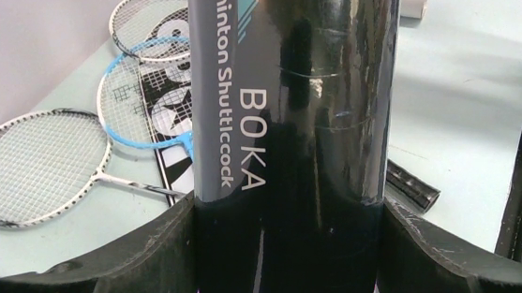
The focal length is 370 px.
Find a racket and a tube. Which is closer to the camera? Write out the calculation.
Racket: pixel (52, 153), depth ≈ 52.8 cm
Tube: pixel (294, 6), depth ≈ 8.8 cm
Comparison: 8.8 < 52.8
Closer: tube
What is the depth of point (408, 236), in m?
0.098
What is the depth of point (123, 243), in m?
0.090
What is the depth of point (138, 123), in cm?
52.1
